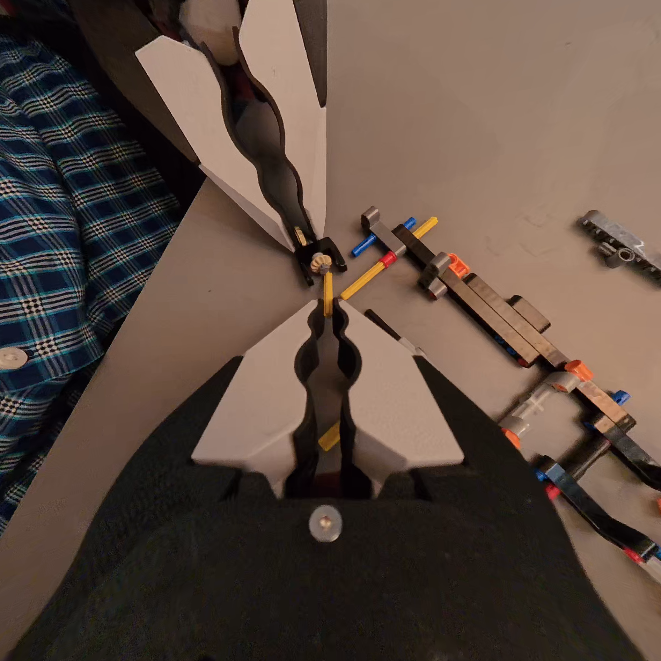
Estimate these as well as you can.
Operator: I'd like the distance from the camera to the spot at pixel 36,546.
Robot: 15.2 cm
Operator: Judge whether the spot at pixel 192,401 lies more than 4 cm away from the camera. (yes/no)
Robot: Yes
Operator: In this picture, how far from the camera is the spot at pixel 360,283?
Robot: 15.9 cm
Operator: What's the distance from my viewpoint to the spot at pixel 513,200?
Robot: 16.6 cm
